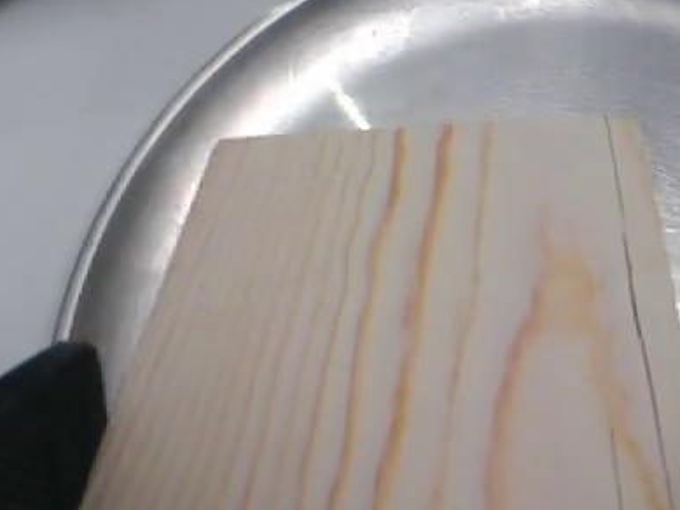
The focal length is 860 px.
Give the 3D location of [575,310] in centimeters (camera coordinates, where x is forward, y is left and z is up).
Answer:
(10.1, -2.8, -0.6)

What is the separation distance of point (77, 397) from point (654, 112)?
0.574 feet

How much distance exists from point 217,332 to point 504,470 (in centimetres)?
3.9

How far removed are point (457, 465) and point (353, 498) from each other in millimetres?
11

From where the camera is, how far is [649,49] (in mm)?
232

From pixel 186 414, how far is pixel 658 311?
0.056 metres

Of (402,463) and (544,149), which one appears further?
(544,149)

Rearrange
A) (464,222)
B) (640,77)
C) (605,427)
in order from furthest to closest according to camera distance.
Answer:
1. (640,77)
2. (464,222)
3. (605,427)

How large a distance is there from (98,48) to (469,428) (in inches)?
7.77

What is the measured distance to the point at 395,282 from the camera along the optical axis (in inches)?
4.26

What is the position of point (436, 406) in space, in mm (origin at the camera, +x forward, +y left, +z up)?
(94, -11, -16)

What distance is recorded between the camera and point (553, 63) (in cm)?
23.4

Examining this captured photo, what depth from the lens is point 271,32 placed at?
235mm

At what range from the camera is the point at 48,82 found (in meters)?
0.251

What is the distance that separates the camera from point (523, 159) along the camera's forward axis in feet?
0.400

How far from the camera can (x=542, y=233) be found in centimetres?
11.1

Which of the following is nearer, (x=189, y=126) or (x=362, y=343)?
(x=362, y=343)

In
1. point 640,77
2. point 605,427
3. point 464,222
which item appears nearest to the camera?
point 605,427

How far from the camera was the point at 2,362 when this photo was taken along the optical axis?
0.227 m

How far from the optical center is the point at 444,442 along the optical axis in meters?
0.091

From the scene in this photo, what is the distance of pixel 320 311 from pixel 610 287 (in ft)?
0.116

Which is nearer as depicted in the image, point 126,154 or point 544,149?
point 544,149

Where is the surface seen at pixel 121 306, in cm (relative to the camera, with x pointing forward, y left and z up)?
(21.7, 5.4, -1.3)
